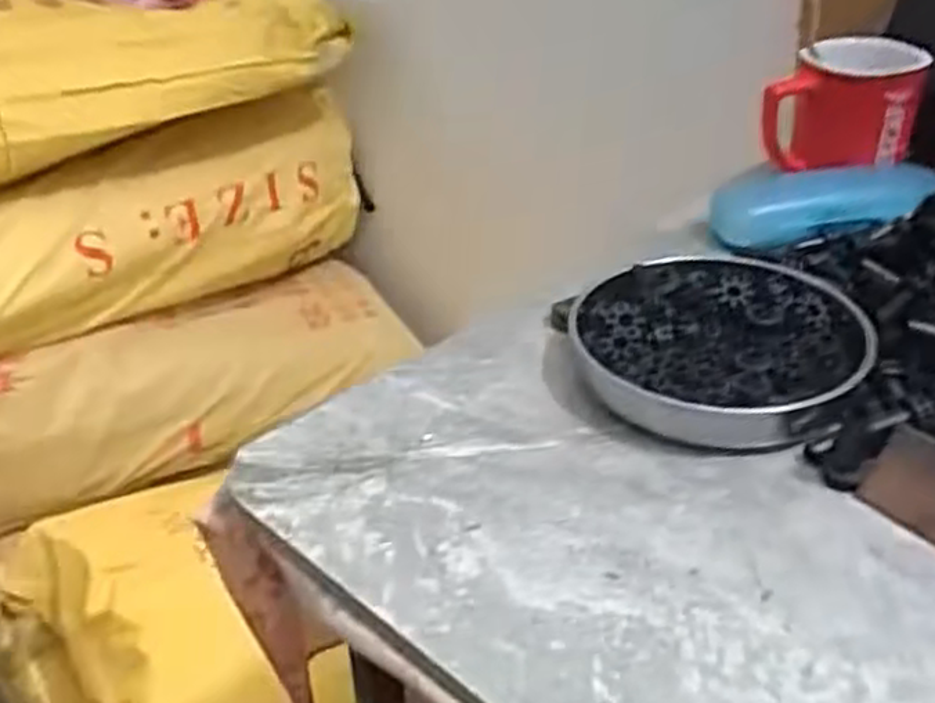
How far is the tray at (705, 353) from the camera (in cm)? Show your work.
Edge pixels: (567, 321), (875, 365)
Physical size ≈ 15.2 cm
Size in the image = √((875 − 567)² + (365 − 321)²) = 311 px
Focal length ≈ 970 px
Depth = focal length × physical size / size in the image = 970 × 15.2 / 311 = 47.4 cm
